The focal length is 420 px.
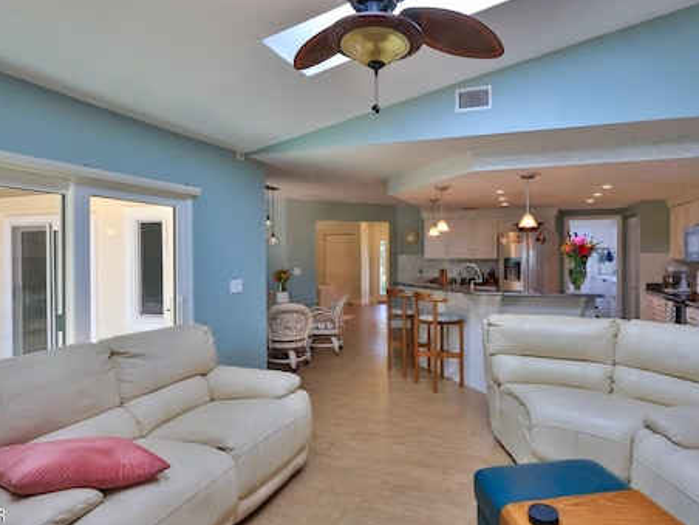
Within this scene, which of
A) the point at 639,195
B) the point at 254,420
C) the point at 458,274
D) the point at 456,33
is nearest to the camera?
the point at 456,33

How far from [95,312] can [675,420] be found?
389 cm

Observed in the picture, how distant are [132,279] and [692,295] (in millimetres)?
6159

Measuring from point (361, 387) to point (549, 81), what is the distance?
136 inches

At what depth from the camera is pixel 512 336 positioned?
3.16 m

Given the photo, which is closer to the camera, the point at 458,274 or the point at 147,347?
the point at 147,347

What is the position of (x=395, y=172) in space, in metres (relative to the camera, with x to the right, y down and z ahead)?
(0.58, -1.10, 5.07)

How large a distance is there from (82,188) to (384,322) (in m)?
6.41

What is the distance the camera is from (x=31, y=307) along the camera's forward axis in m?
3.01

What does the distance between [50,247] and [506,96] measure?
3446 millimetres

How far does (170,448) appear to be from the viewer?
220cm

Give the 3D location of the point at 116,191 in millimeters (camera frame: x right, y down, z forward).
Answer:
(-1695, -526, 3280)

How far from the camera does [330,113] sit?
3592 millimetres

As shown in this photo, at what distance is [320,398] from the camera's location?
4277 mm

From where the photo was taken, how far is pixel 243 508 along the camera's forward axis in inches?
89.0

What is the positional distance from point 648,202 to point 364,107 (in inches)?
201

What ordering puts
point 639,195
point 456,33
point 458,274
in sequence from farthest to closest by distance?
1. point 458,274
2. point 639,195
3. point 456,33

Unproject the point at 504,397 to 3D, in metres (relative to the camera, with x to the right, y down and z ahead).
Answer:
(1.17, 1.01, 3.00)

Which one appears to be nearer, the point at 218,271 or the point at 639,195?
the point at 218,271

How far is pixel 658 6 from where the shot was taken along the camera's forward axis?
260 centimetres

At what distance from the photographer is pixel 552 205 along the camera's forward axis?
6.57 m

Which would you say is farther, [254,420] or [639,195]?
[639,195]

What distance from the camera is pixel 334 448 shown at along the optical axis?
125 inches
